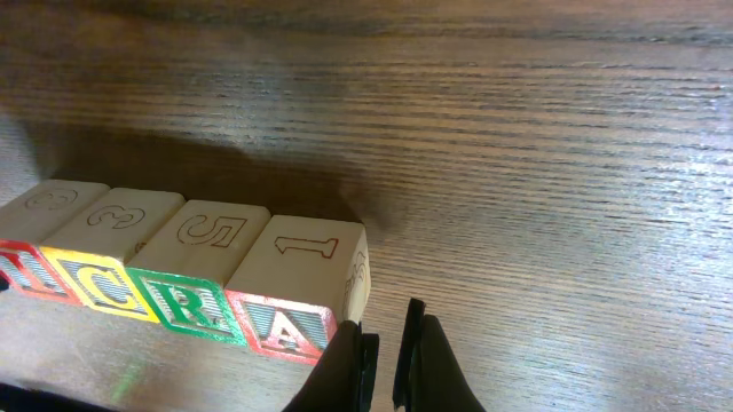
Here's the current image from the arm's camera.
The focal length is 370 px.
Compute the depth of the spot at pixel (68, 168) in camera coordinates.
Around 0.128m.
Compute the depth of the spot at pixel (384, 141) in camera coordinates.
Around 0.091m.
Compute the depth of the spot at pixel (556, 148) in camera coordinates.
Around 0.081m.
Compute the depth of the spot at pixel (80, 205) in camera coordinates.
Around 0.117m.
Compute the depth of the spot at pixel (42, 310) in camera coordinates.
Around 0.218m.
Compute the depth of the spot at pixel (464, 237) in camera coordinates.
Around 0.103m.
